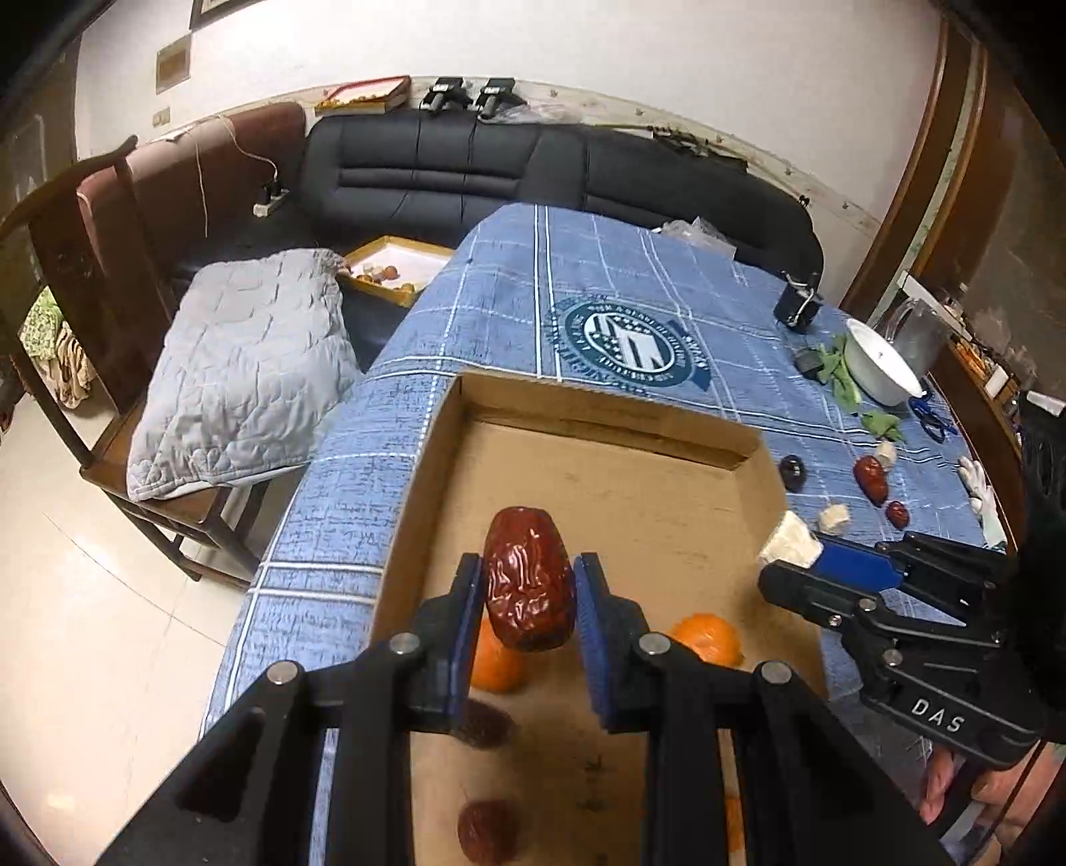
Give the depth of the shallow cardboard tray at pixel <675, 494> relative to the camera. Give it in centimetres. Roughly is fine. 24 centimetres.
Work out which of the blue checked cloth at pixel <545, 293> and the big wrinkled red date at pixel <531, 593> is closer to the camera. The big wrinkled red date.
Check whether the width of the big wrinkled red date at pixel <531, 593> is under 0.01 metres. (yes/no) No.
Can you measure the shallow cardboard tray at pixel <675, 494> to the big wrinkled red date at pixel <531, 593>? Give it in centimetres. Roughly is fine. 16 centimetres.
